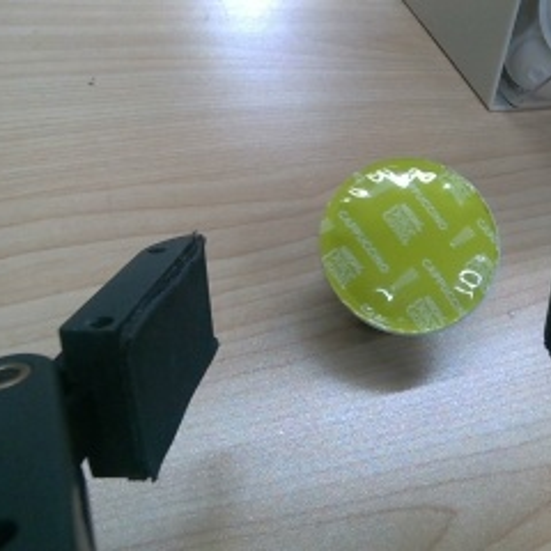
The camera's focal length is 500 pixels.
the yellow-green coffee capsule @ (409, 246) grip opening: 5.2 centimeters
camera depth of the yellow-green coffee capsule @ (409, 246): 14.3 centimeters
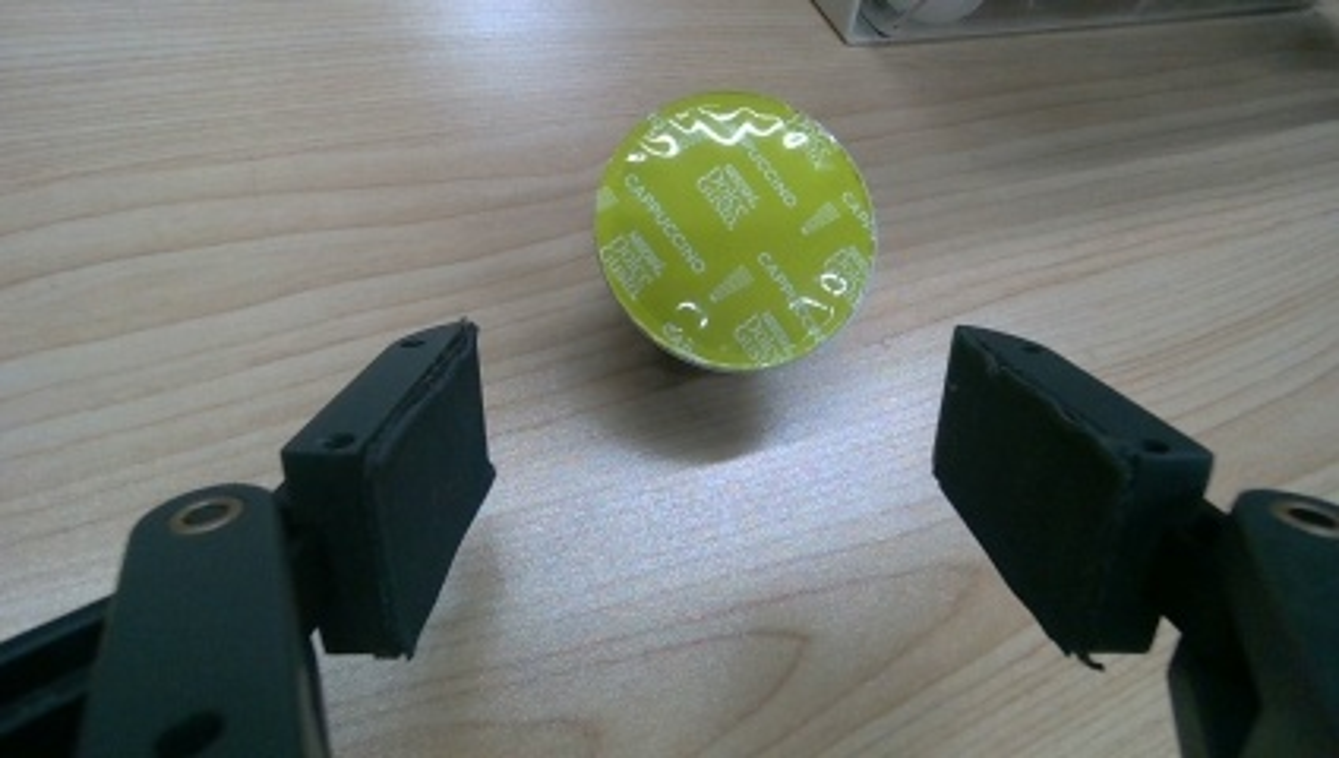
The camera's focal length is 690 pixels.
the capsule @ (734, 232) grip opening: 5.2 centimeters
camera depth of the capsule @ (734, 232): 12.3 centimeters
